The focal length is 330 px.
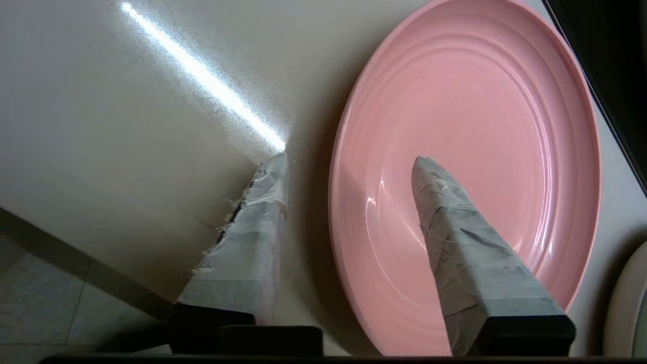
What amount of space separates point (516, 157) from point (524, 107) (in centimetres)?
3.3

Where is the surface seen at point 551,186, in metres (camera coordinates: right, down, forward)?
(0.159, -0.001, 0.226)

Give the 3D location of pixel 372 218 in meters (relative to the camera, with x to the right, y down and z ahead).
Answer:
(0.024, 0.015, 0.164)

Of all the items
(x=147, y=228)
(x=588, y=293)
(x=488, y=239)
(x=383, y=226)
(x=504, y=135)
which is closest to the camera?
(x=488, y=239)

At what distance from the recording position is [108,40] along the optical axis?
111 mm

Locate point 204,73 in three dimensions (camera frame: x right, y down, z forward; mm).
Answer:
(-46, -44, 126)

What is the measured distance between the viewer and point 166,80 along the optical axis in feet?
0.394

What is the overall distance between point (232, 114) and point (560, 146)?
8.47 inches

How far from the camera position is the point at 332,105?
0.152m

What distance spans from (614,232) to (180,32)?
14.47 inches

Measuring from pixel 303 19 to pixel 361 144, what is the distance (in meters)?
0.061

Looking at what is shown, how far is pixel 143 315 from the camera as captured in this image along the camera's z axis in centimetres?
92.4

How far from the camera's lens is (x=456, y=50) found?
0.176 meters

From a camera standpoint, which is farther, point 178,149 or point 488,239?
point 178,149

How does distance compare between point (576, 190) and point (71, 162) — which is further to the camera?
point (576, 190)

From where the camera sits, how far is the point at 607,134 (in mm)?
272

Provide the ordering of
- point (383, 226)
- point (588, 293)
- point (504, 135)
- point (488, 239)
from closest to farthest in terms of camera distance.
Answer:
point (488, 239) < point (383, 226) < point (504, 135) < point (588, 293)

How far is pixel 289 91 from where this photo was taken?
0.467 feet

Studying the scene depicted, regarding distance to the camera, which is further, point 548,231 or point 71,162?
point 548,231

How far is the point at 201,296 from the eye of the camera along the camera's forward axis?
7.9 cm

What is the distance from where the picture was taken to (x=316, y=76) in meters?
0.147
